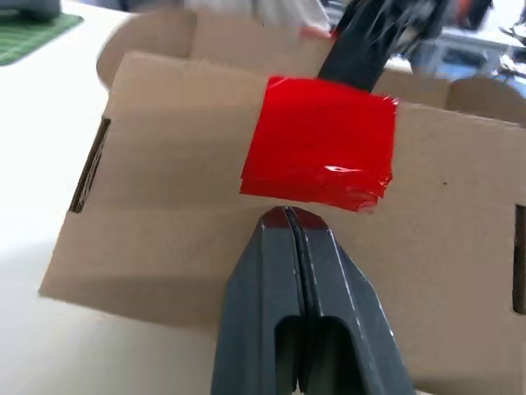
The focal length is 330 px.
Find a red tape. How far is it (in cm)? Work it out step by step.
Pixel: (322, 144)
Edges: (255, 132), (392, 153)
Span in pixels = sqrt((392 - 255)**2 + (153 - 132)**2) = 139 px
Real span ~ 4.5 cm
Depth = focal length * real span / span in pixels = 330 * 4.5 / 139 = 10.7 cm
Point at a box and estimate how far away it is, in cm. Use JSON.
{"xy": [159, 224], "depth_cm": 10.4}
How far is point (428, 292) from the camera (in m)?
0.10
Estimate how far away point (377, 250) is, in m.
0.10
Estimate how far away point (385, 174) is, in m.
0.10
